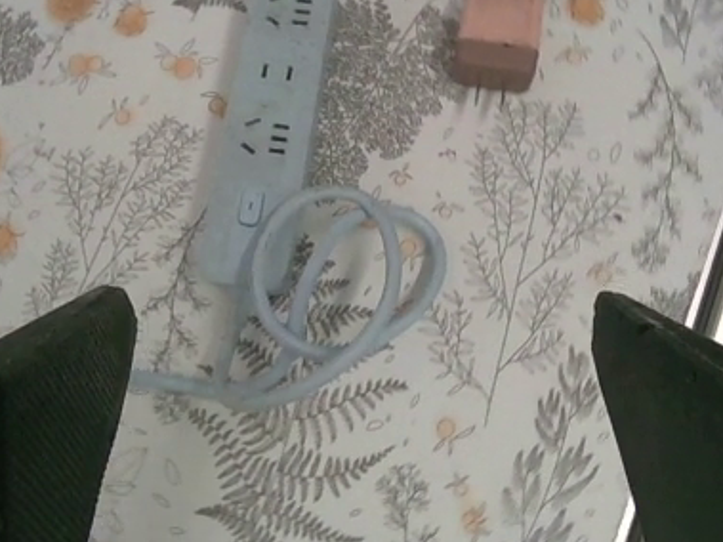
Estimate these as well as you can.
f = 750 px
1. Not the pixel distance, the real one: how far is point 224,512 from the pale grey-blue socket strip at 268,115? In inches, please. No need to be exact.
It comes to 8 in.
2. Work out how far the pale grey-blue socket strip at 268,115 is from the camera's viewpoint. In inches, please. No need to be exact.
14 in, roughly.
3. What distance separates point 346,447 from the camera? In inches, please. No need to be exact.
Point 346,447 sits about 14 in away.
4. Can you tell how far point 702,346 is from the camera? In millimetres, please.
The depth is 111 mm.
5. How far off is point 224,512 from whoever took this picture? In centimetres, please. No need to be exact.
I'd say 36 cm.
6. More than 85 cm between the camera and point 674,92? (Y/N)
N.
